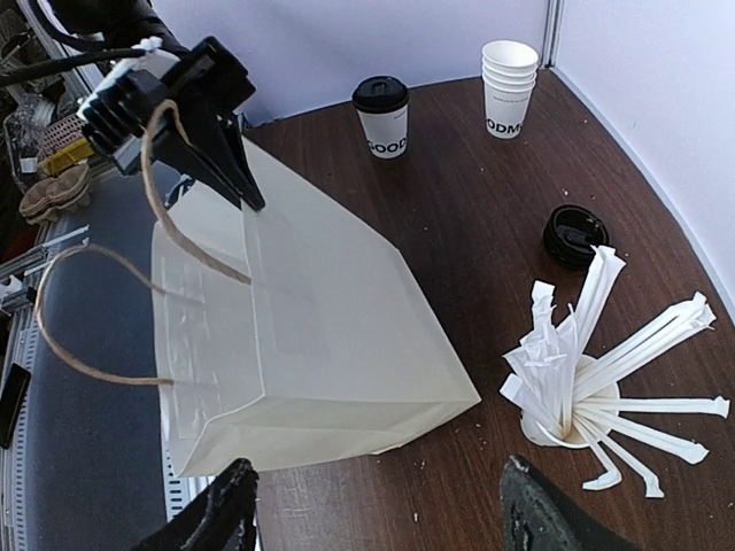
The axial distance from the jaws to the bag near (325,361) is 0.104m.
Laterally, the bag lies away from the gripper tips by 0.027m to the left.
